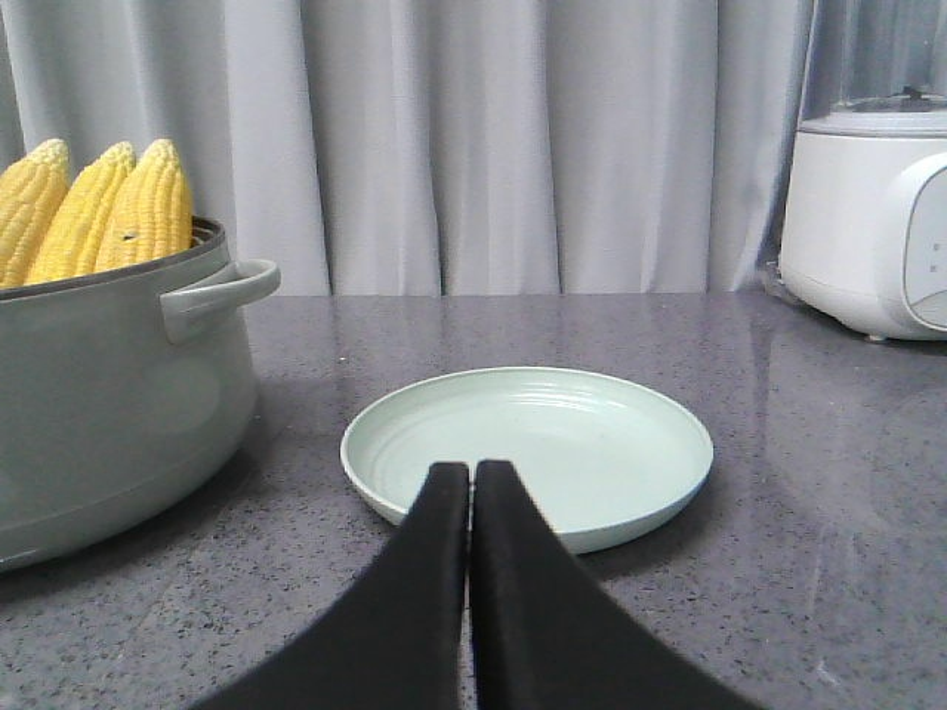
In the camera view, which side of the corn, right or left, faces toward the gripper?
right
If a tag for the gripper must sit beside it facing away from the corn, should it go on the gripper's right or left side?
right
